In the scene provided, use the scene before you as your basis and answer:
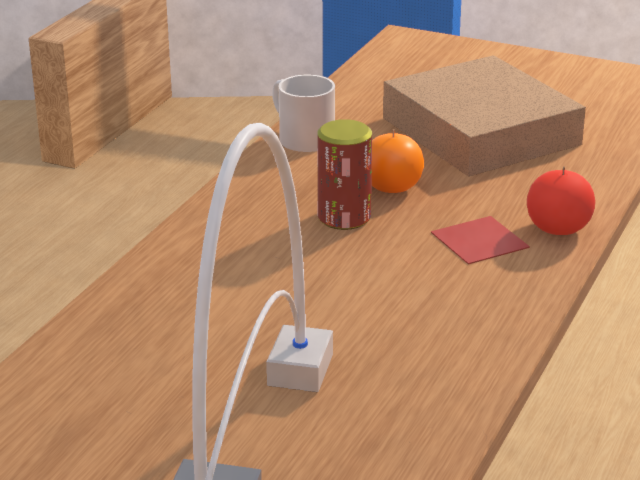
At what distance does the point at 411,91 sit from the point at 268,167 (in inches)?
9.22

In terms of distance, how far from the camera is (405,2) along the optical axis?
3.577 metres

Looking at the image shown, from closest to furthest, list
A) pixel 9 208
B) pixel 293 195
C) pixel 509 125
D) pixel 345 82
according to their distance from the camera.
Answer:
1. pixel 293 195
2. pixel 509 125
3. pixel 345 82
4. pixel 9 208

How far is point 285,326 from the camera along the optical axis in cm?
152.9

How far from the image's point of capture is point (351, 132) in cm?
173.6

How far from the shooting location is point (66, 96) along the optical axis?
380.9 centimetres

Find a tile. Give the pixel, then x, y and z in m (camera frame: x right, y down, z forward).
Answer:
(479, 239), at (0.193, -0.001, 1.752)

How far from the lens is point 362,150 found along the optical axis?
1.729 meters

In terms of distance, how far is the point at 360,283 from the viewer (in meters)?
1.668

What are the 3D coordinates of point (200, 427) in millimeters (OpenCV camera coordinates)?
(-94, 148, 1141)

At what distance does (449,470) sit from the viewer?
4.500 feet

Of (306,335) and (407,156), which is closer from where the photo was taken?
(306,335)

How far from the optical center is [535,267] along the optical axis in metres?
1.698

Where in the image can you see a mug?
[303, 109]

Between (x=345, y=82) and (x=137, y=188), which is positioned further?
(x=137, y=188)

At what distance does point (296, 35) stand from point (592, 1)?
0.866 metres

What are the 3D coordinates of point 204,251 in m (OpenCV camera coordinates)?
(-0.089, 0.009, 1.124)

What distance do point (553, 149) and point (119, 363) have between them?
0.725 m

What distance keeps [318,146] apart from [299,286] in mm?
334
